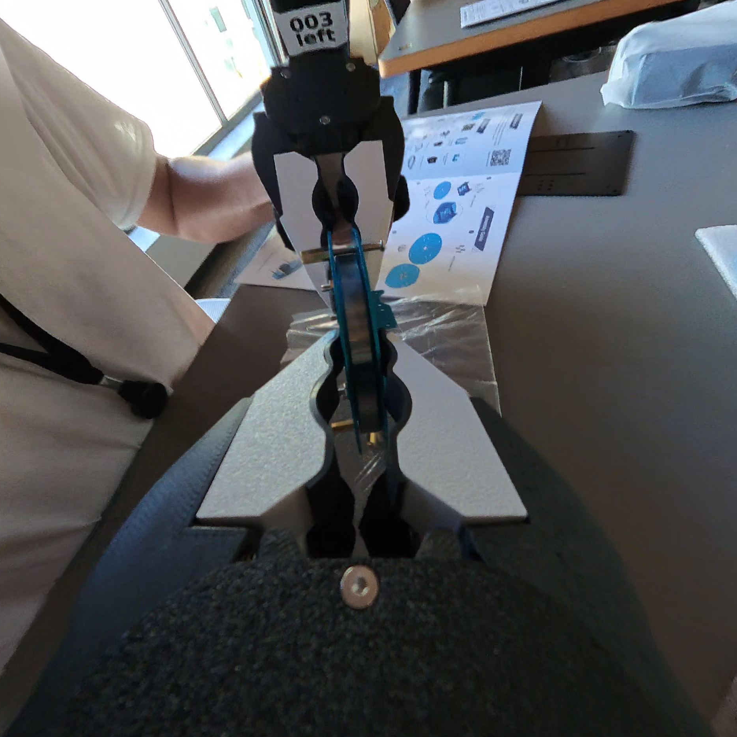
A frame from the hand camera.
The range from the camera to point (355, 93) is 19.3 centimeters.
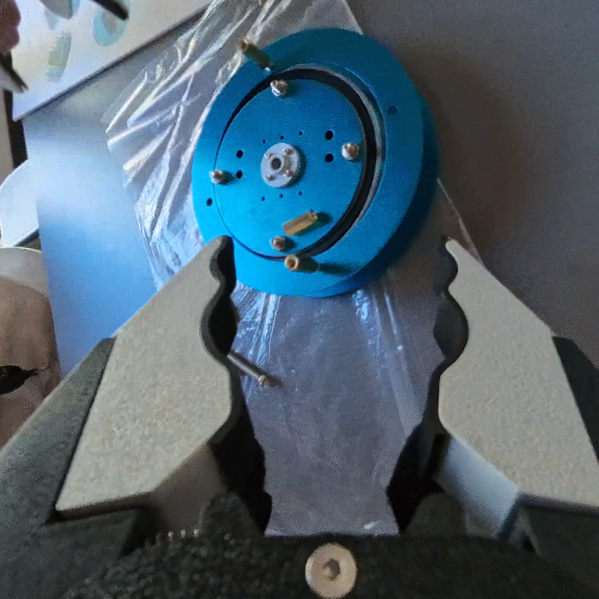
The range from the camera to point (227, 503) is 6.2 centimeters.
